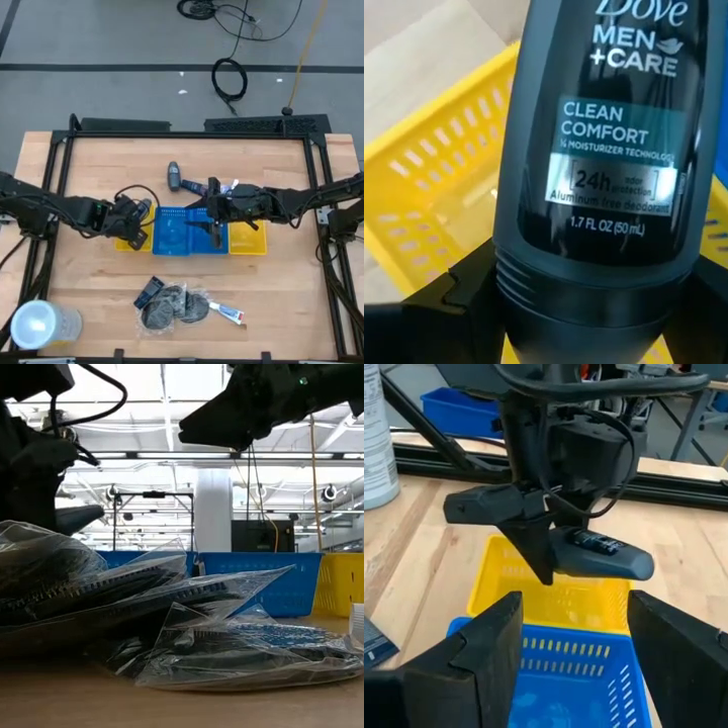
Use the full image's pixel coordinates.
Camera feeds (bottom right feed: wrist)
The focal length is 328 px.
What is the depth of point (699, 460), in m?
2.86
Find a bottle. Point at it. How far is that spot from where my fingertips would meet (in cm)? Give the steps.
Where the fingertips would meet: at (574, 603), depth ≈ 10.9 cm
Bottle: at (610, 556), depth ≈ 24.8 cm
Ahead = object depth − fingertip depth = 24.8 − 10.9 = 13.9 cm
Right of the fingertips ≈ 4.1 cm
Down from the fingertips ≈ -1.2 cm
Straight-line distance = √(ahead² + right² + down²) = √(13.9² + 4.1² + (-1.2)²) = 14.5 cm
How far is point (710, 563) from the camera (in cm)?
45.0
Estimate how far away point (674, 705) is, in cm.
7.6
